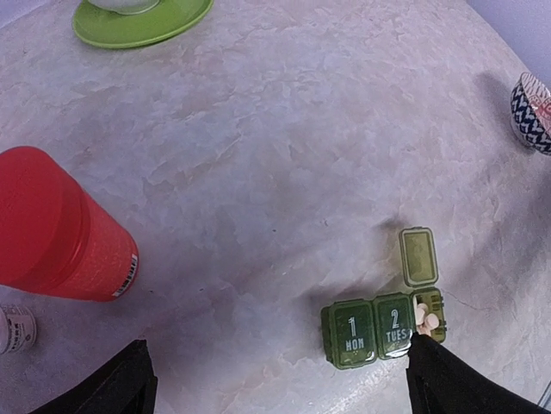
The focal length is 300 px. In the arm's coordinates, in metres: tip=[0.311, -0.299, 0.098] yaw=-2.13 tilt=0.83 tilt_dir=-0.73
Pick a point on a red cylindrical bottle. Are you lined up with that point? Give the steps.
Red cylindrical bottle: pixel (64, 249)
Where the gripper would land if lowered straight down: (252, 339)
Error right in the image: about -0.077 m
Error up in the image: about 0.032 m
Image right, in the arm's axes = (cos(yaw), sin(yaw)) = (cos(-2.13), sin(-2.13)) = (-0.531, -0.848)
Image up, in the arm's axes = (-sin(yaw), cos(yaw)) = (0.848, -0.531)
Move = error right * image right + error up * image up = -0.077 * (-0.531, -0.848) + 0.032 * (0.848, -0.531) = (0.068, 0.048) m
Target = tip + move = (0.311, -0.299) + (0.068, 0.048) = (0.379, -0.251) m
Distance to move = sqrt(0.068^2 + 0.048^2) = 0.083 m
Lined up (within 0.02 m)? 0.083 >= 0.02, so no
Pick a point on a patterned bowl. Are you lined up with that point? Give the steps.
Patterned bowl: pixel (530, 97)
Where the gripper would land if lowered straight down: (252, 339)
Error right in the image: about 0.301 m
Error up in the image: about 0.214 m
Image right, in the arm's axes = (cos(yaw), sin(yaw)) = (cos(-2.13), sin(-2.13)) = (-0.531, -0.848)
Image up, in the arm's axes = (-sin(yaw), cos(yaw)) = (0.848, -0.531)
Move = error right * image right + error up * image up = 0.301 * (-0.531, -0.848) + 0.214 * (0.848, -0.531) = (0.022, -0.369) m
Target = tip + move = (0.311, -0.299) + (0.022, -0.369) = (0.333, -0.668) m
Distance to move = sqrt(0.022^2 + (-0.369)^2) = 0.370 m
Lined up (within 0.02 m)? 0.370 >= 0.02, so no
